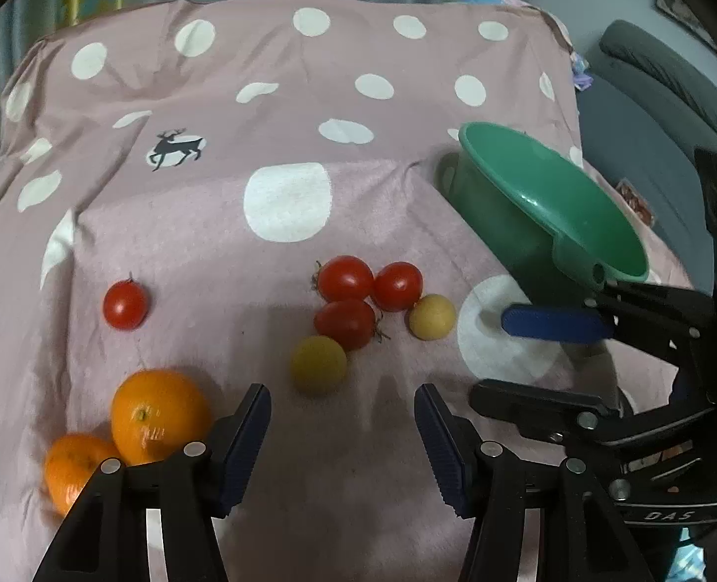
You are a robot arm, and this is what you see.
Question: How distant is the pink dotted cloth @ 196,230 from the lone cherry tomato @ 124,305?
Answer: Somewhere around 7.4 cm.

Question: Can you tell how far the surface at 484,79 is from the camera?
Answer: Roughly 47.0 cm.

Question: For this image, determine the depth of the green bowl @ 568,209.
Answer: It's about 28.4 cm away.

Question: How far away from the viewer does the surface at 473,260 sit?
Answer: 19.1 cm from the camera.

Question: Distance of the lone cherry tomato @ 124,305 from the lens?
Answer: It's roughly 12.9 cm from the lens.

Question: Tell me how far it is between the surface at 324,259 and the green bowl @ 568,209.
Answer: Straight line: 28.9 cm.

Question: What's the 3D distance the surface at 256,155 to the surface at 364,173?
Answer: Just about 11.4 cm.

Question: Relative to the camera, is the surface at 170,288 nearer than the surface at 465,147? (Y/N)
Answer: Y.

